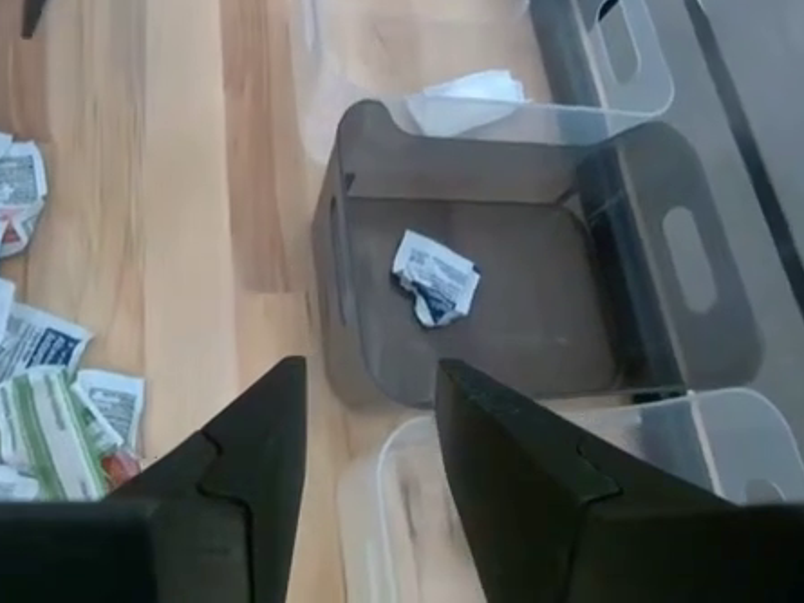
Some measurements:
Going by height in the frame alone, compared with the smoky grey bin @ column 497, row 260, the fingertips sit lower.
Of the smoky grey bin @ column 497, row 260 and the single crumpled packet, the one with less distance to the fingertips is the single crumpled packet.
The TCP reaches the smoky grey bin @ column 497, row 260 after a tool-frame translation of 0.093 m to the right, 0.054 m down and 0.226 m forward.
